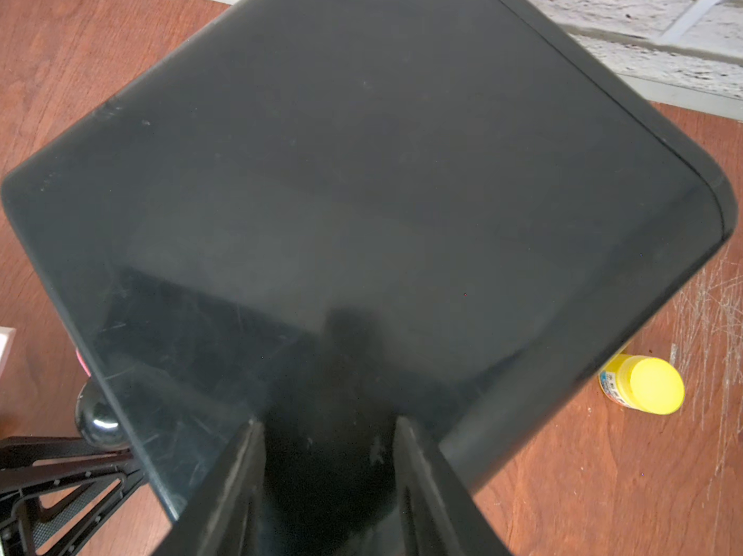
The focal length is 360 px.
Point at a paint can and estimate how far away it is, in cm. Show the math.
Position in the image: (642, 384)
Opposite edges: (636, 409), (647, 356)
Size in pixels = sqrt((647 - 636)^2 + (409 - 356)^2) = 54 px
Actual size: about 3.4 cm
Depth = focal length * actual size / size in pixels = 360 * 3.4 / 54 = 22.7 cm
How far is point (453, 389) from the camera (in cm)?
9.6
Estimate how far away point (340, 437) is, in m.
0.092
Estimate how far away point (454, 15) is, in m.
0.144
